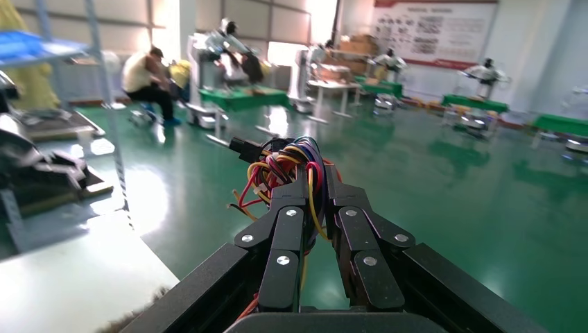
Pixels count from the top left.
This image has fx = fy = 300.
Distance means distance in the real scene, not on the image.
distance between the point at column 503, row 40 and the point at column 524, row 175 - 2.95 m
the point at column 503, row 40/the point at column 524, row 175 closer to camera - the point at column 524, row 175
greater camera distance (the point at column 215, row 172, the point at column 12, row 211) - the point at column 215, row 172
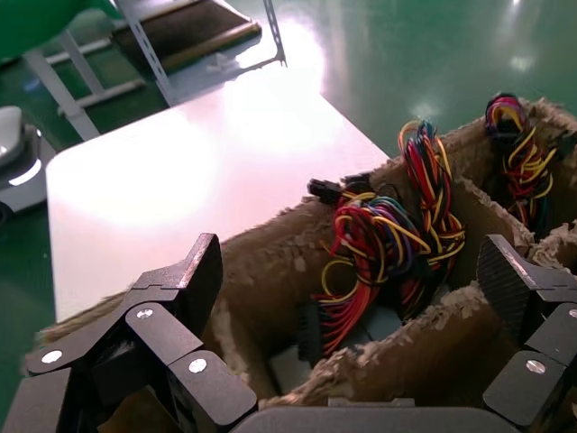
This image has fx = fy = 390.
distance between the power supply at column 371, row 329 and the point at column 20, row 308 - 1.55 m
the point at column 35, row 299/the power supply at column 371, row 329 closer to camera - the power supply at column 371, row 329
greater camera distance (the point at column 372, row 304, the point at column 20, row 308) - the point at column 20, row 308
